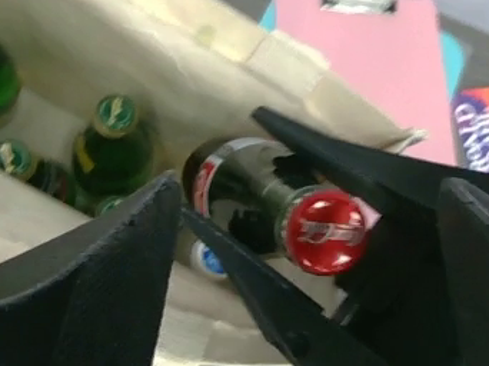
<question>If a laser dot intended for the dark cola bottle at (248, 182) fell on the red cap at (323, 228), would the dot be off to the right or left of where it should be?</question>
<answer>Right.</answer>
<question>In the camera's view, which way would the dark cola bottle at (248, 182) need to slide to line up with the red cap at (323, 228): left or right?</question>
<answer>Right.</answer>
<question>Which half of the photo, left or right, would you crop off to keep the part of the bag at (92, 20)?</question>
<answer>Right.</answer>
